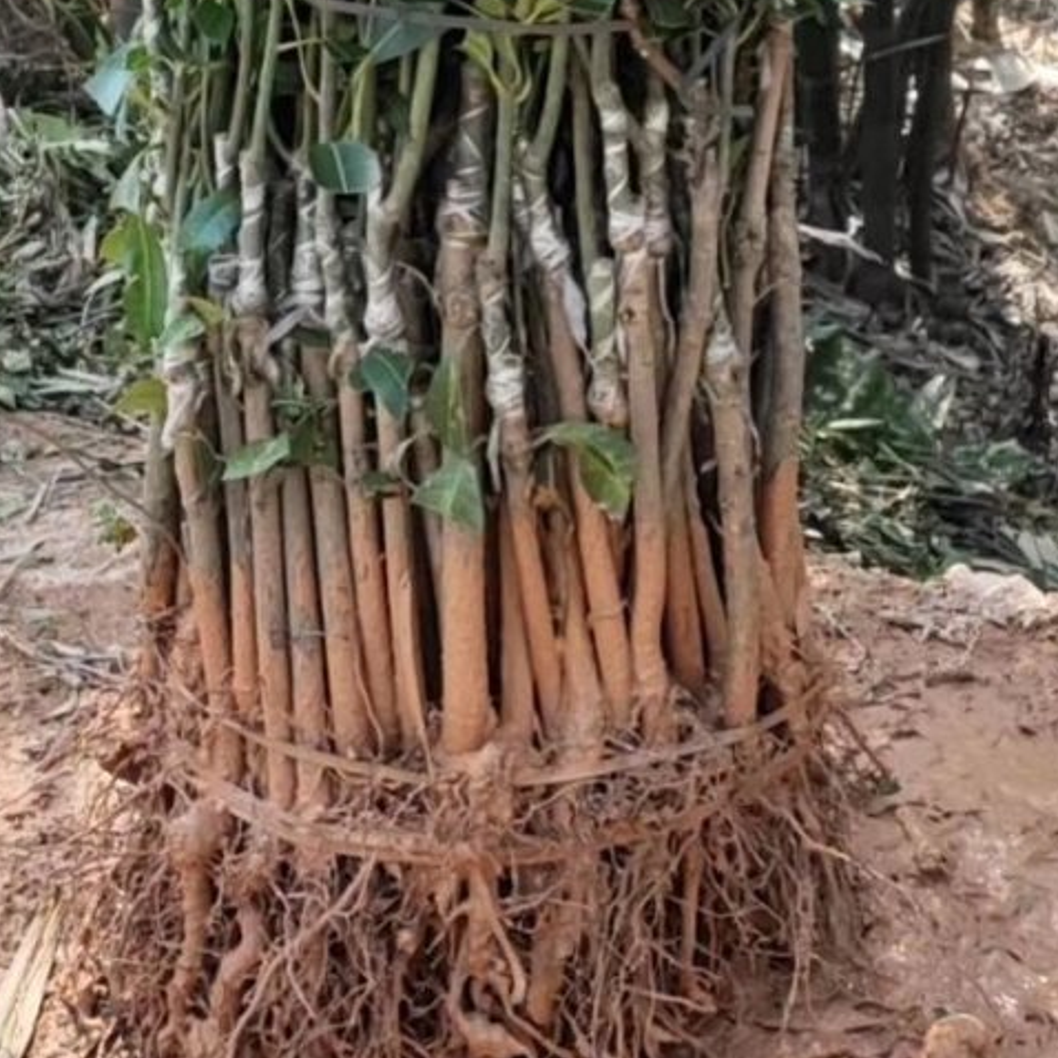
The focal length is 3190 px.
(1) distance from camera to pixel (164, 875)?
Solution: 162.9 centimetres.
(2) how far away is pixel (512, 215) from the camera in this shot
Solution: 147.4 centimetres.
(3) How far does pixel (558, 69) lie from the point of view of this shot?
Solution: 146.0 centimetres.
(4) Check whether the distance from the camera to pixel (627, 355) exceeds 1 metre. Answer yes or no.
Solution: Yes.
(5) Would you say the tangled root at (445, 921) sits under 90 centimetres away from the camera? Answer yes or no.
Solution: No.
